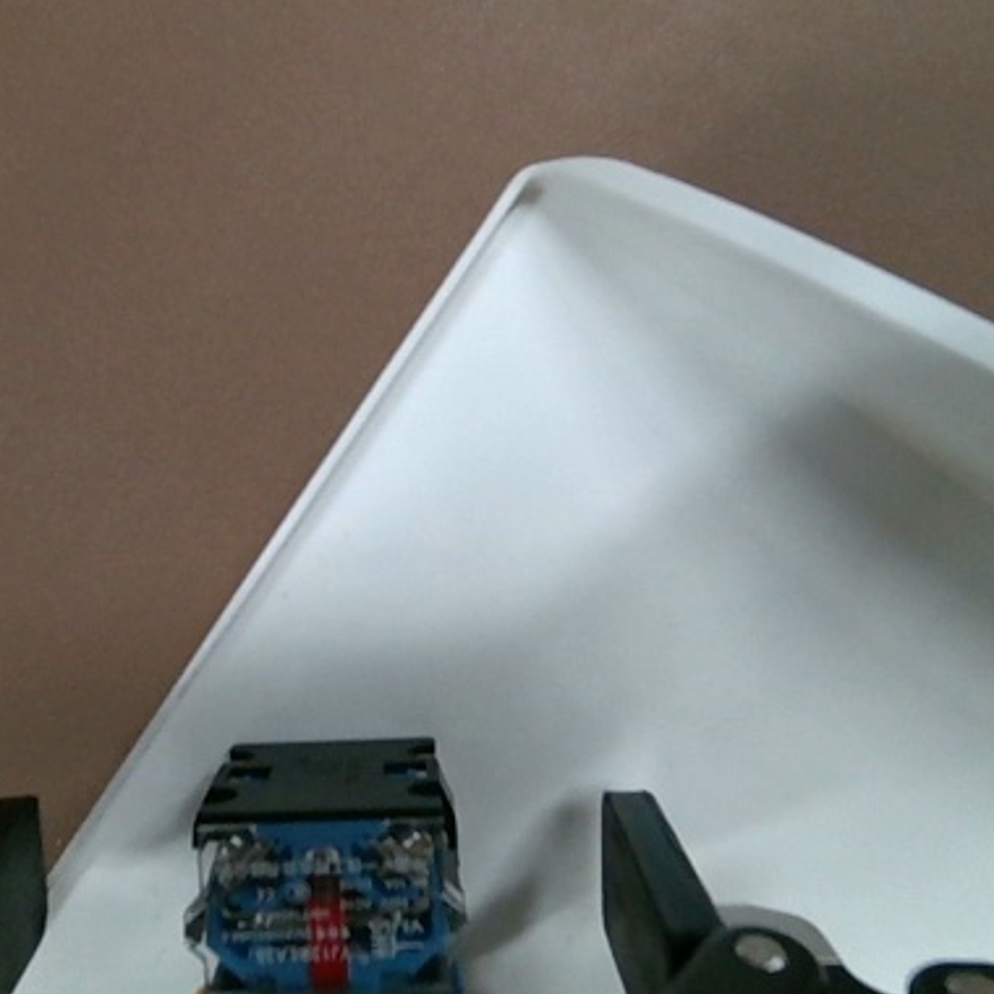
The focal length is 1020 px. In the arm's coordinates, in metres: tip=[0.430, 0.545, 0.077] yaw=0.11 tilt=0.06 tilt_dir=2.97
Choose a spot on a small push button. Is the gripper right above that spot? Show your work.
Small push button: at (323, 874)
Going straight down, the gripper lands at: (321, 817)
Gap right in the image ≈ 0.004 m
Gap up in the image ≈ 0.006 m, ignoring height (the point only appears below the landing spot because of the viewpoint)
Image right, in the arm's axes = (cos(yaw), sin(yaw)) = (cos(0.11), sin(0.11)) = (0.994, 0.110)
Image up, in the arm's axes = (-sin(yaw), cos(yaw)) = (-0.110, 0.994)
Move = gap right * image right + gap up * image up = 0.004 * (0.994, 0.110) + 0.006 * (-0.110, 0.994) = (0.003, 0.006) m
New position = tip + move = (0.430, 0.545) + (0.003, 0.006) = (0.433, 0.551) m
Length of the move = sqrt(0.003^2 + 0.006^2) = 0.007 m
Lined up (within 0.02 m)? 0.007 < 0.02, so yes
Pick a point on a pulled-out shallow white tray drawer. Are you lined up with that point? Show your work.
Pulled-out shallow white tray drawer: at (801, 602)
Going straight down, the gripper lands at: (321, 817)
Gap right in the image ≈ 0.076 m
Gap up in the image ≈ 0.035 m
Image right, in the arm's axes = (cos(yaw), sin(yaw)) = (cos(0.11), sin(0.11)) = (0.994, 0.110)
Image up, in the arm's axes = (-sin(yaw), cos(yaw)) = (-0.110, 0.994)
Move = gap right * image right + gap up * image up = 0.076 * (0.994, 0.110) + 0.035 * (-0.110, 0.994) = (0.072, 0.043) m
New position = tip + move = (0.430, 0.545) + (0.072, 0.043) = (0.502, 0.588) m
Length of the move = sqrt(0.072^2 + 0.043^2) = 0.084 m
Lined up (within 0.02 m)? 0.084 >= 0.02, so no
